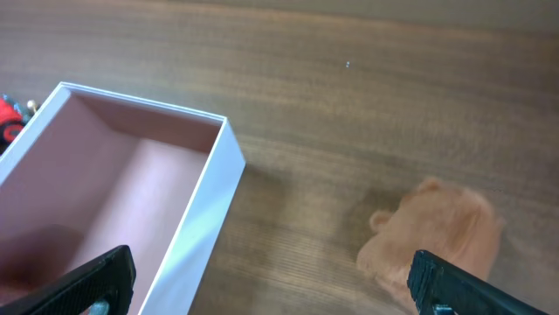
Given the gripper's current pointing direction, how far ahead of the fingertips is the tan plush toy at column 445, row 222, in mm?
Roughly 92 mm.
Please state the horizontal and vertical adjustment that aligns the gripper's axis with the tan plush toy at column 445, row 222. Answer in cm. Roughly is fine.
Right by 12 cm / down by 5 cm.
